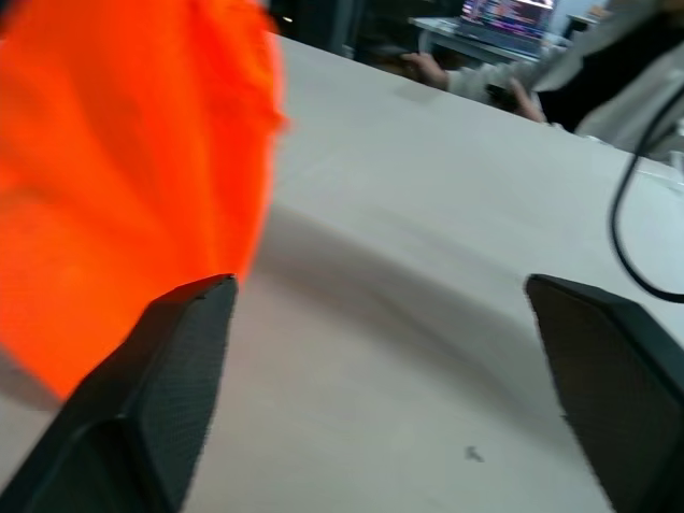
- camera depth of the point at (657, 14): 79.5 cm
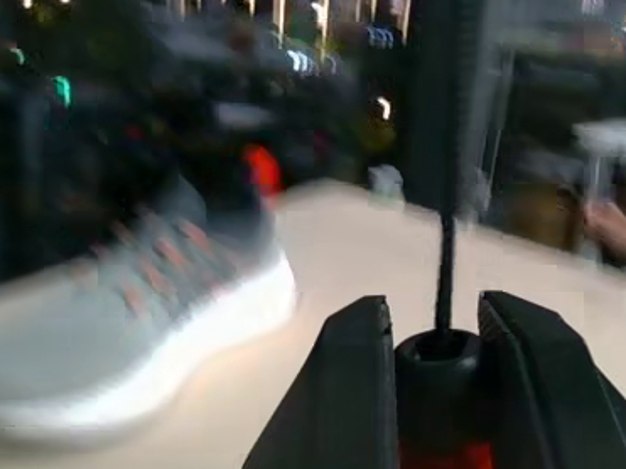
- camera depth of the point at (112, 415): 34.5 cm
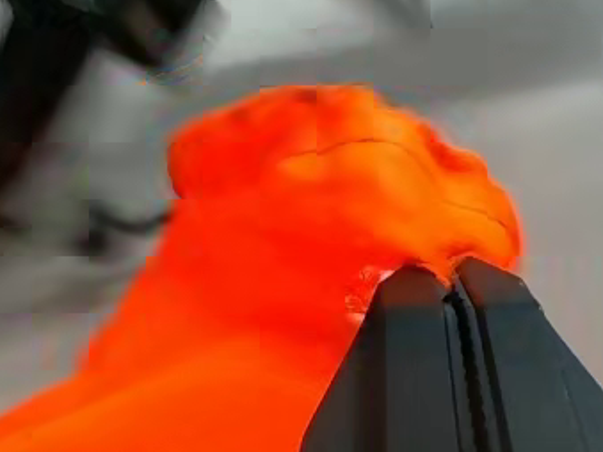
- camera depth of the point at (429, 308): 7.6 cm
